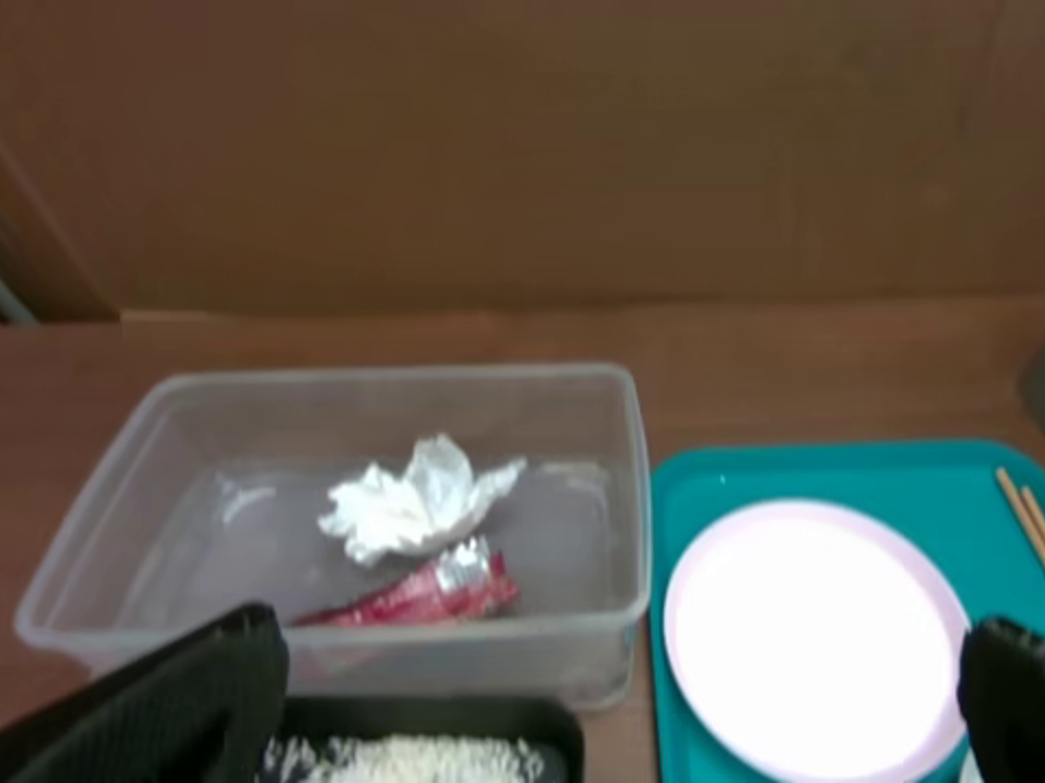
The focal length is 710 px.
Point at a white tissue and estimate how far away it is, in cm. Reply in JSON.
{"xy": [410, 512], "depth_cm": 45.6}
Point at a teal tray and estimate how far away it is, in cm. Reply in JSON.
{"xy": [921, 486], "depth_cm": 53.3}
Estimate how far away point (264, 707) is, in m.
0.090
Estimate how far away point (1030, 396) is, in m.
0.598
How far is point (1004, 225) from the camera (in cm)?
64.2
